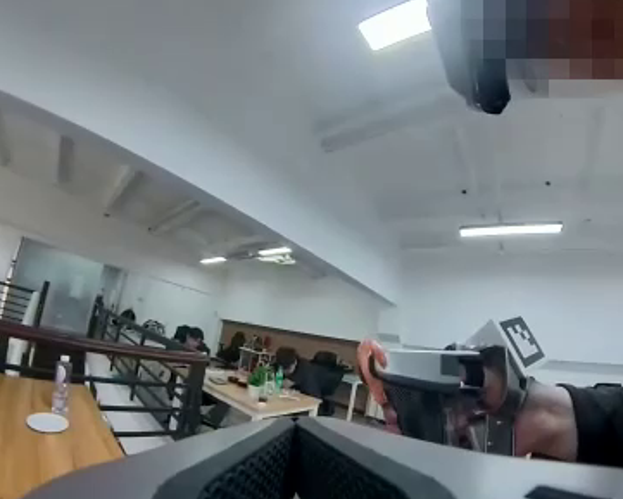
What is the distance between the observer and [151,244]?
5413 mm

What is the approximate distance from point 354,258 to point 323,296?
6.806 feet

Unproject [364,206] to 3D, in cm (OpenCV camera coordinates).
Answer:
(62.0, -50.9, 305.2)

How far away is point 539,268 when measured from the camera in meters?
2.864

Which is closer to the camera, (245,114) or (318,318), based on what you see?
(245,114)

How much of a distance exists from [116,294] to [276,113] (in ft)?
18.651

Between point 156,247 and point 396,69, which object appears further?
point 156,247

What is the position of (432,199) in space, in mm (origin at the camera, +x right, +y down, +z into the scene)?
(1412, -614, 2972)

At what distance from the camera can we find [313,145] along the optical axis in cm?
240.9

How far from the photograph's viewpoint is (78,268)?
4.835 meters

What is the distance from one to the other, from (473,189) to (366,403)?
10.565ft

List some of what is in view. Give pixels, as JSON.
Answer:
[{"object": "shrimp", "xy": [364, 360]}, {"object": "plate", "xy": [45, 423]}, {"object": "clear bottle", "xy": [61, 384]}]

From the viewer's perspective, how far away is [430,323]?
3.323m

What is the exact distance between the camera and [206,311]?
5.764 m

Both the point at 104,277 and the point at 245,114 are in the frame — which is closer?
the point at 245,114

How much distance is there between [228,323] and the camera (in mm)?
5650

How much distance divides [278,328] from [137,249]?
3.645 metres

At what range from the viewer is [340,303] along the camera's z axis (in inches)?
173.09
